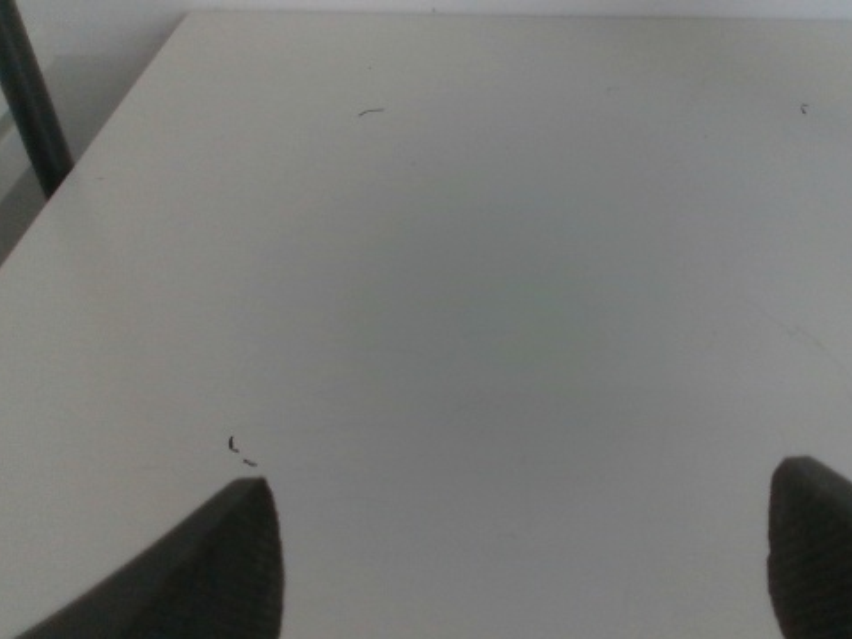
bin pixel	Bin not found.
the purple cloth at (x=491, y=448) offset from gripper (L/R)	Not in frame.
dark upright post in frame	Yes.
